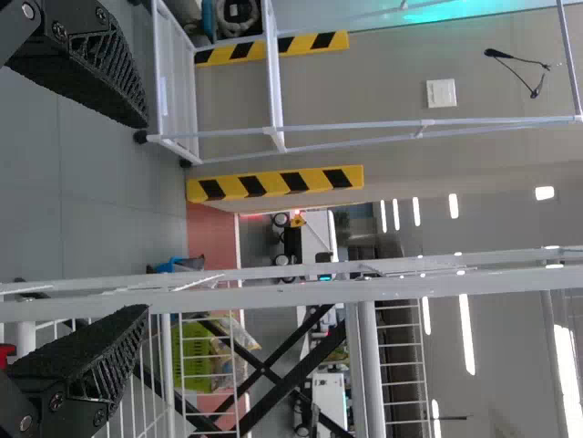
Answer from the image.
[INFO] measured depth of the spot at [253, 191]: 161.0 centimeters
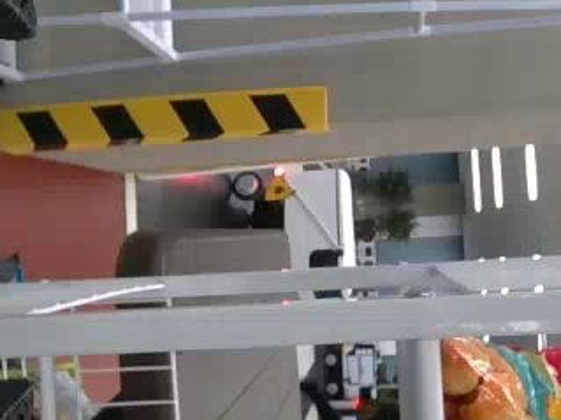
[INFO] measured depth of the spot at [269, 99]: 154.5 centimeters
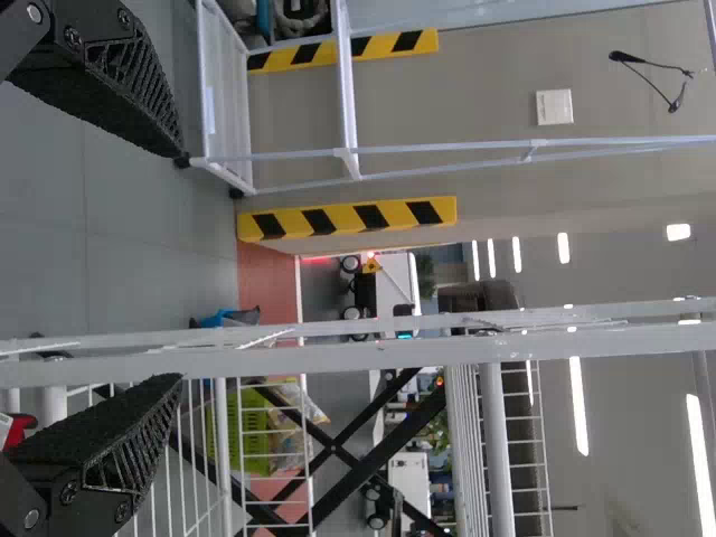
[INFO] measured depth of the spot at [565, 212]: 150.4 centimeters
